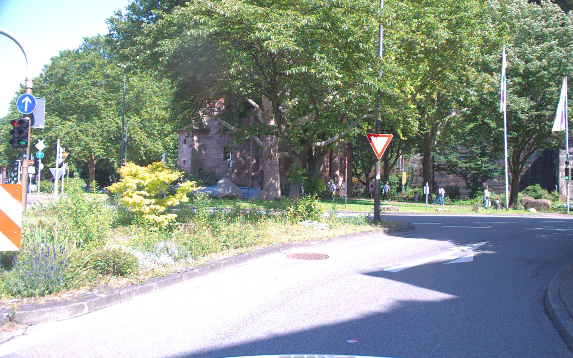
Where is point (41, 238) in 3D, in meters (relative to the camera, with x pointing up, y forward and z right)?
(-0.83, 6.77, -3.50)

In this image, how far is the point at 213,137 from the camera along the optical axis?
50975mm

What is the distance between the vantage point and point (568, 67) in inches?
1537

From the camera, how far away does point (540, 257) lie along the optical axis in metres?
9.58

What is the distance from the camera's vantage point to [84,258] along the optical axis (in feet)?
21.4

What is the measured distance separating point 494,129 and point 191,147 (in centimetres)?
2911

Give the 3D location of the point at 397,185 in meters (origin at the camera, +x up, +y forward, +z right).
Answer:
(-1.36, 77.05, 16.96)

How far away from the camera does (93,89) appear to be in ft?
221

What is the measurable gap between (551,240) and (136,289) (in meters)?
10.4

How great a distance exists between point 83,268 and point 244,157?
147 feet

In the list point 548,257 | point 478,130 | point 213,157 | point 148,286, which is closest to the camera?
point 148,286

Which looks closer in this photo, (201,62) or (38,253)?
(38,253)

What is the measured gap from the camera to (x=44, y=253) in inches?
238

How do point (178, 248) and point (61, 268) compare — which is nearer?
point (61, 268)

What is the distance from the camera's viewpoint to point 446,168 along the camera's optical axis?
75.0 meters

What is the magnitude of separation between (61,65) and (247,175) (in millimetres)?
34180

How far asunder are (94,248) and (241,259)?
2.44m

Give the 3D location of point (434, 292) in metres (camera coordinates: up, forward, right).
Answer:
(-1.53, 6.63, 1.97)

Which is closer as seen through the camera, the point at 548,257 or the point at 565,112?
the point at 548,257

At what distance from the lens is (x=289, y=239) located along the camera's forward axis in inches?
409

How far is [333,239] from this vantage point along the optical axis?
11.3 m

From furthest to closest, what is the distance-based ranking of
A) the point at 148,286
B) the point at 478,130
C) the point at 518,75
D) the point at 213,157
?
1. the point at 213,157
2. the point at 478,130
3. the point at 518,75
4. the point at 148,286

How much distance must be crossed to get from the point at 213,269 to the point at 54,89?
67.9 m
